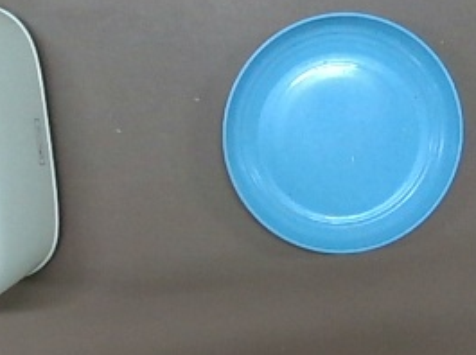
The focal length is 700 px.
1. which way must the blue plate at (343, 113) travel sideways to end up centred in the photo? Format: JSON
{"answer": "left"}
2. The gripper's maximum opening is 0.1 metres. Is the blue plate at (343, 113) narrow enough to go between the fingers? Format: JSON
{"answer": false}
